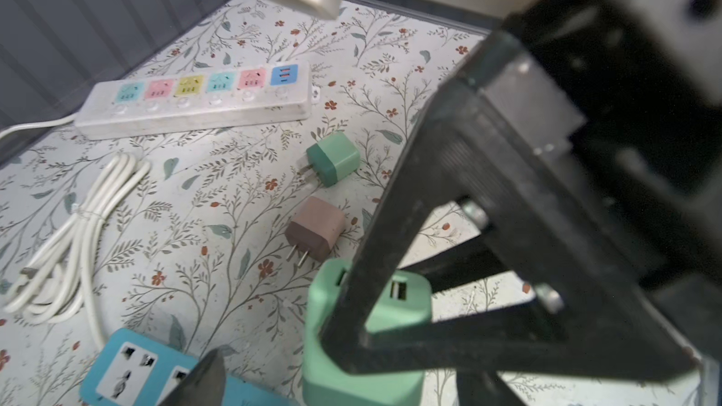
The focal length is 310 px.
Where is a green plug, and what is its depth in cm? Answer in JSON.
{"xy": [334, 155], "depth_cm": 31.8}
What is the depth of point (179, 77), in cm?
41.3
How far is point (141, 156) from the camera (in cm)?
38.7
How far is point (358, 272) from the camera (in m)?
0.08
